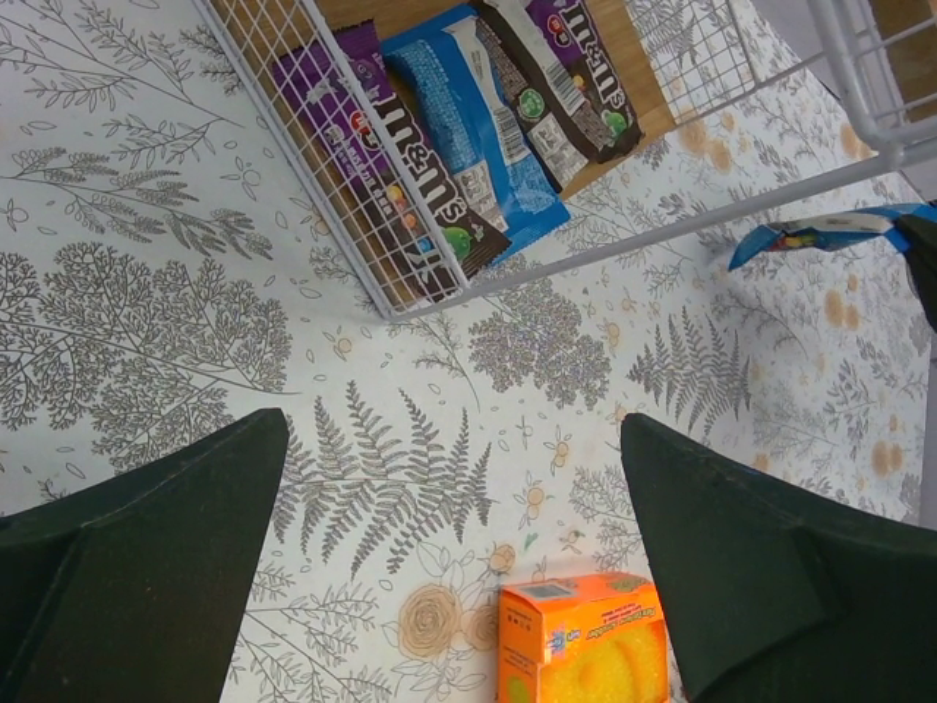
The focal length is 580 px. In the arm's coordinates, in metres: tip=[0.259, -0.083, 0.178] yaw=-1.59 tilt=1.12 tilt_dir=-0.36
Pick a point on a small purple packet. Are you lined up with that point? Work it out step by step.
Small purple packet: at (564, 22)
Spot straight below the gripper: (271, 428)
Gap right in the image ≈ 0.159 m
Gap up in the image ≈ 0.257 m
Image right, in the arm's axes = (cos(yaw), sin(yaw)) = (cos(-1.59), sin(-1.59)) = (-0.019, -1.000)
Image up, in the arm's axes = (-sin(yaw), cos(yaw)) = (1.000, -0.019)
Move = gap right × image right + gap up × image up = 0.159 × (-0.019, -1.000) + 0.257 × (1.000, -0.019) = (0.254, -0.164) m
Goal = tip + move = (0.259, -0.083) + (0.254, -0.164) = (0.513, -0.247) m
Distance to move = √(0.254² + (-0.164)²) = 0.302 m
Lined up (within 0.02 m)? 0.302 ≥ 0.02, so no
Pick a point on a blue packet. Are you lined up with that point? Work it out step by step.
Blue packet: at (441, 57)
Spot straight below the gripper: (271, 428)
Gap right in the image ≈ 0.065 m
Gap up in the image ≈ 0.193 m
Image right, in the arm's axes = (cos(yaw), sin(yaw)) = (cos(-1.59), sin(-1.59)) = (-0.019, -1.000)
Image up, in the arm's axes = (-sin(yaw), cos(yaw)) = (1.000, -0.019)
Move = gap right × image right + gap up × image up = 0.065 × (-0.019, -1.000) + 0.193 × (1.000, -0.019) = (0.192, -0.069) m
Goal = tip + move = (0.259, -0.083) + (0.192, -0.069) = (0.451, -0.152) m
Distance to move = √(0.192² + (-0.069)²) = 0.204 m
Lined up (within 0.02 m)? 0.204 ≥ 0.02, so no
